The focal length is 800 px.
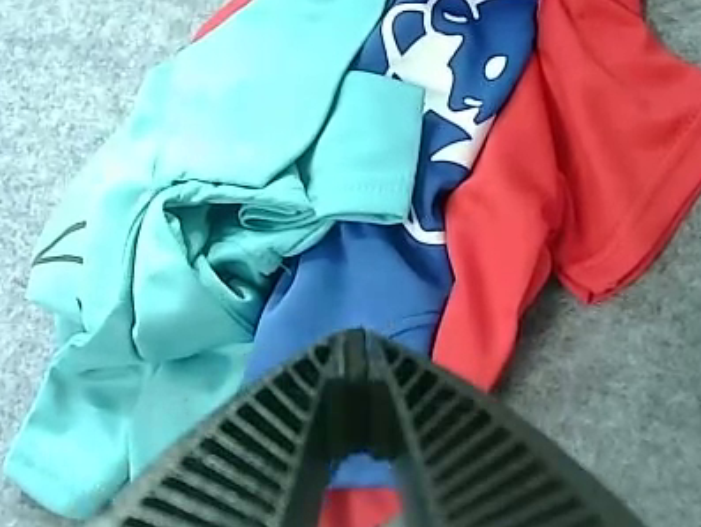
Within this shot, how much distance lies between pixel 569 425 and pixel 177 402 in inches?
5.76

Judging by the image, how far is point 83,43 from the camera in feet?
1.356

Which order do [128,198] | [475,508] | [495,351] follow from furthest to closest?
[128,198]
[495,351]
[475,508]

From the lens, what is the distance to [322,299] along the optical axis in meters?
0.288

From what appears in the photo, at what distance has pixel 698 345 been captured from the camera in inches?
10.89

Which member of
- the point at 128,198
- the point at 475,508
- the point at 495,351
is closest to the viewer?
the point at 475,508

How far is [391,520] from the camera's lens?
29.7 cm

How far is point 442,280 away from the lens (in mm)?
285

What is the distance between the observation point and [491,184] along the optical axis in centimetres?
28.8

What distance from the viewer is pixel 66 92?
408mm

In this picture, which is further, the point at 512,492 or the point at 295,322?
the point at 295,322

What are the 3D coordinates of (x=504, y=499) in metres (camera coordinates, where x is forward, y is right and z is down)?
(0.093, 0.018, 0.027)

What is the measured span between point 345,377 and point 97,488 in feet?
0.790

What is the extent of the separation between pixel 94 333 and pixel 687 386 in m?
0.212

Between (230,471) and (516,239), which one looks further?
(516,239)

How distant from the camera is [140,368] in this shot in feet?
1.055

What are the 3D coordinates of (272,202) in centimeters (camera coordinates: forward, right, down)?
(28.6, -2.8, -2.2)

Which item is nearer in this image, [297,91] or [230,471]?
[230,471]

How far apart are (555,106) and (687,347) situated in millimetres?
101

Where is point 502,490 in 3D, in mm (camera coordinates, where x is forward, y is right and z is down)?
(94, 18, 27)

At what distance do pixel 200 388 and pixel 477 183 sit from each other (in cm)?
12.9

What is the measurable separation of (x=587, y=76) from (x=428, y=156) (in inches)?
2.71

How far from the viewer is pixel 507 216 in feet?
0.918
